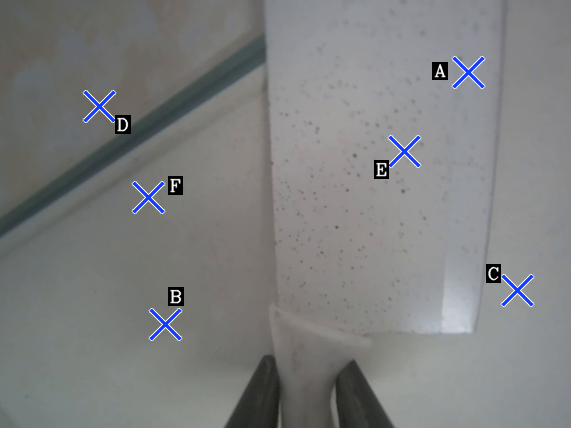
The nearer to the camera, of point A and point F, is point A.
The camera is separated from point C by 7.8 cm.
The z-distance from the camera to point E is 7.2 cm.
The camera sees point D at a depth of 8.8 cm.
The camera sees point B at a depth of 9.8 cm.
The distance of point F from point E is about 8.9 cm.
